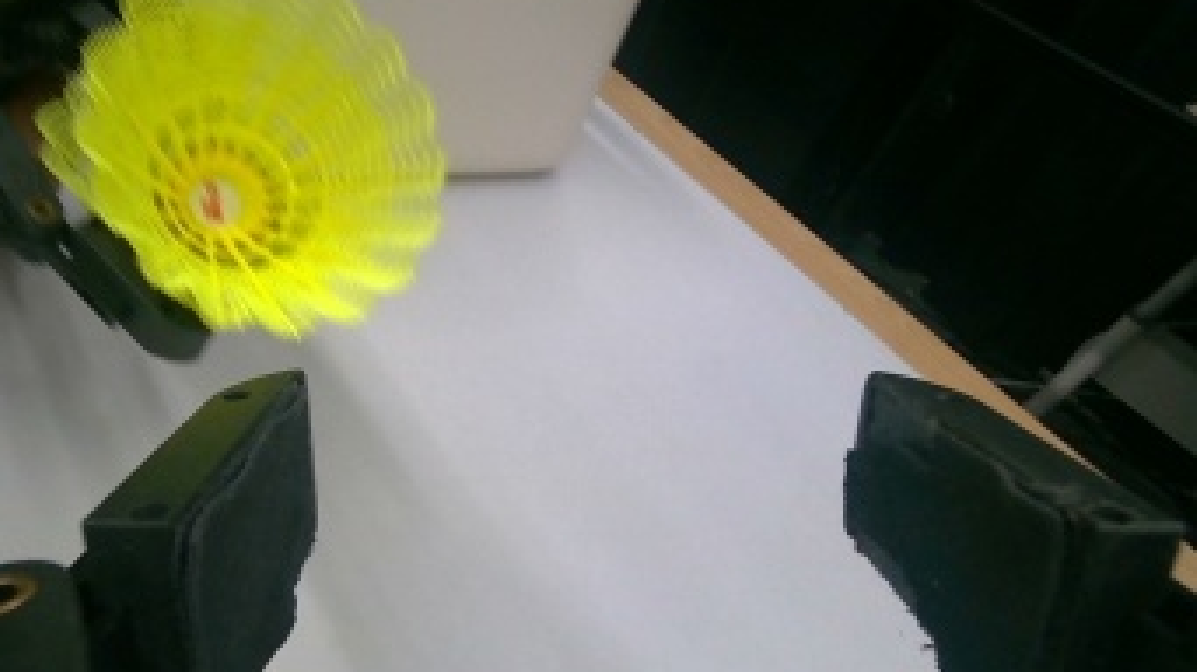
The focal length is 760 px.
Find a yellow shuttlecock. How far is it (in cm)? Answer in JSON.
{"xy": [243, 145], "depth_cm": 15.6}
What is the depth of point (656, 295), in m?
0.398
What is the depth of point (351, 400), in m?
0.284
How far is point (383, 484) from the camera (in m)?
0.262
